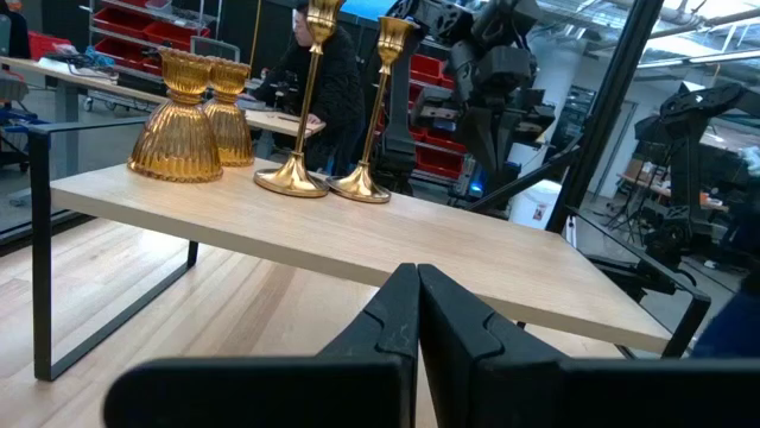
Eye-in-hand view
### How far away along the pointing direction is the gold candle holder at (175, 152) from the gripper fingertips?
around 0.190 m

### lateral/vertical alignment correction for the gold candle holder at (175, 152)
0.168 m left, 0.003 m up

